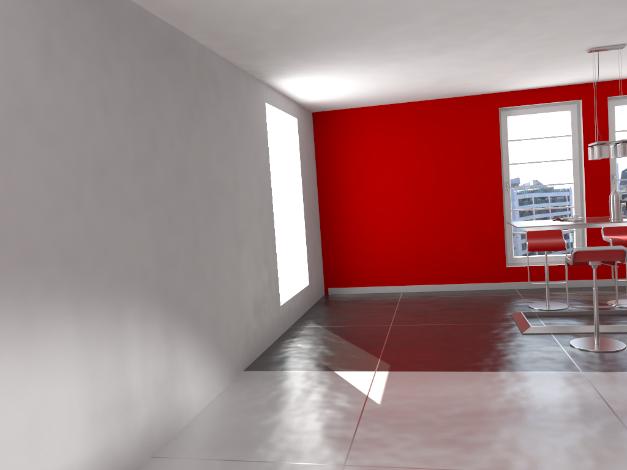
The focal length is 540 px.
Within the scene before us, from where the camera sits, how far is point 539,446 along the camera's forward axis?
2880mm

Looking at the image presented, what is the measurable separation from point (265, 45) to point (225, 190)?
3.83ft

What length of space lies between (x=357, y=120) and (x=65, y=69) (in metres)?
5.37

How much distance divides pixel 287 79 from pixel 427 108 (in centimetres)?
257

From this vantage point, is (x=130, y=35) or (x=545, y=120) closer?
(x=130, y=35)

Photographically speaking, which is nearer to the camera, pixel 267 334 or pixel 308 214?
pixel 267 334

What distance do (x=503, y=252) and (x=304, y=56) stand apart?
13.4 ft

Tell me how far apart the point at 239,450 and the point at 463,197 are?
5.16 metres

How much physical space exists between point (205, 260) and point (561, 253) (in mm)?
5227

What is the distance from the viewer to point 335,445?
3.05 m

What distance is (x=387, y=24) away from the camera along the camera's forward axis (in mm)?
3894

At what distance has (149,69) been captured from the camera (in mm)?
3274

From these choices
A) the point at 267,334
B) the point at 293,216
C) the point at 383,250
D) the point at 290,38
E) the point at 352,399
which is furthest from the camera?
the point at 383,250

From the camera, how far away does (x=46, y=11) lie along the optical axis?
2.42m

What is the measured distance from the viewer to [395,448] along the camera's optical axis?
9.76 ft

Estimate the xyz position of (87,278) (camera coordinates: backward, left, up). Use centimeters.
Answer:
(-260, 108, -21)

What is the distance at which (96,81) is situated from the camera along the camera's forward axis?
275 centimetres

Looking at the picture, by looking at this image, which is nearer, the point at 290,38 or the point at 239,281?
the point at 290,38

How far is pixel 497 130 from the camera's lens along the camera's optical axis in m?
7.13

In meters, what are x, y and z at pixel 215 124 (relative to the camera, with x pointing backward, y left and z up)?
(-4.23, 0.76, 0.86)

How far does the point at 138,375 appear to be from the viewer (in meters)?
2.98

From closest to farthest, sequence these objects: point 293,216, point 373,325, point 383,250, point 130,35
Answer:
point 130,35 < point 373,325 < point 293,216 < point 383,250

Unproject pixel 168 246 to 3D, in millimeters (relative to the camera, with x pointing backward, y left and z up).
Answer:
(-3386, 907, -74)
